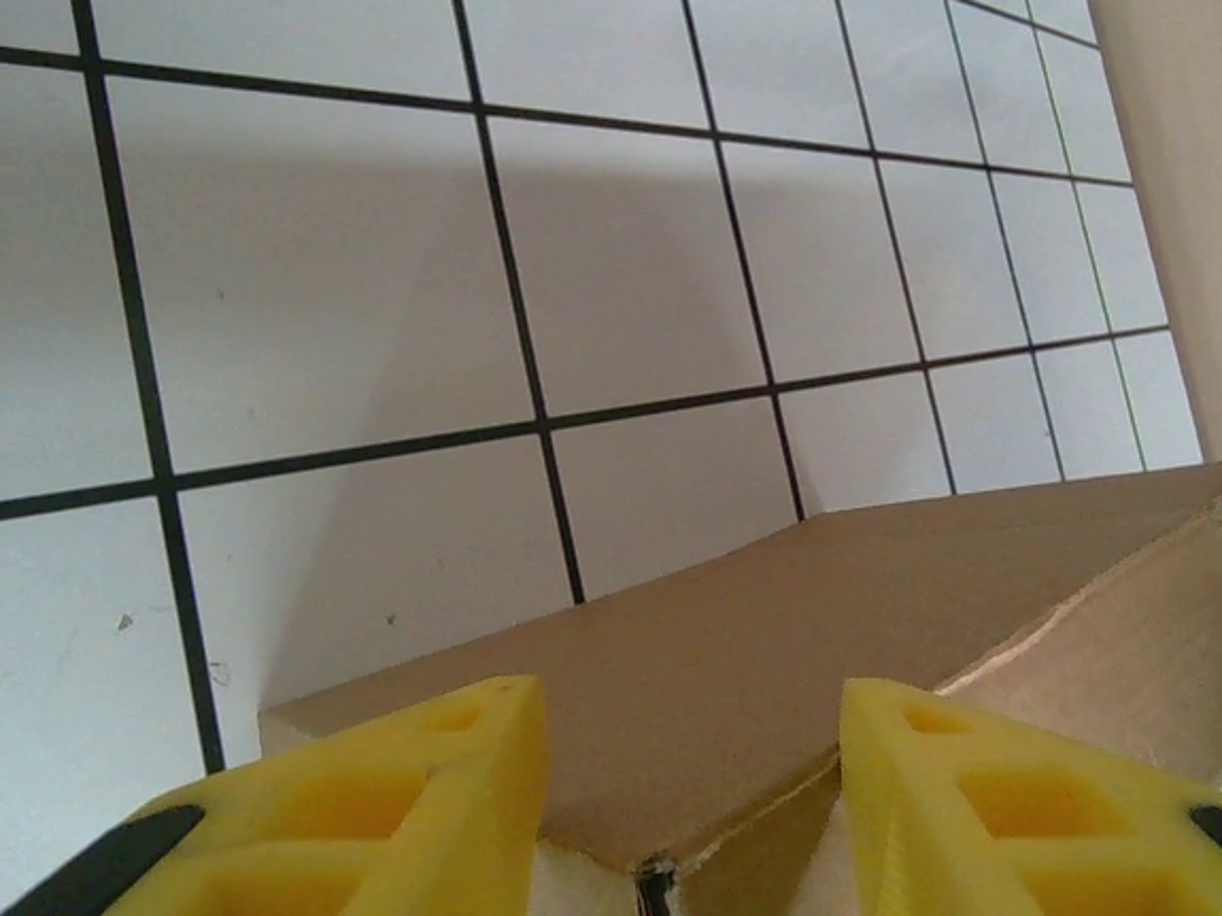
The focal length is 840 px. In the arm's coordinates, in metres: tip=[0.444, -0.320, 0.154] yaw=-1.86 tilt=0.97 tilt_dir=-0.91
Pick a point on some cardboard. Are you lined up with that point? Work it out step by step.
Cardboard: at (1084, 608)
Going straight down, the gripper lands at: (304, 679)
Offset right in the image: about 0.074 m
Offset up in the image: about 0.013 m
Image right, in the arm's axes = (cos(yaw), sin(yaw)) = (cos(-1.86), sin(-1.86)) = (-0.285, -0.958)
Image up, in the arm's axes = (-sin(yaw), cos(yaw)) = (0.958, -0.285)
Move = offset right * image right + offset up * image up = 0.074 * (-0.285, -0.958) + 0.013 * (0.958, -0.285) = (-0.009, -0.075) m
Target = tip + move = (0.444, -0.320) + (-0.009, -0.075) = (0.435, -0.395) m
Distance to move = sqrt((-0.009)^2 + (-0.075)^2) = 0.076 m
Lined up (within 0.02 m)? 0.076 >= 0.02, so no
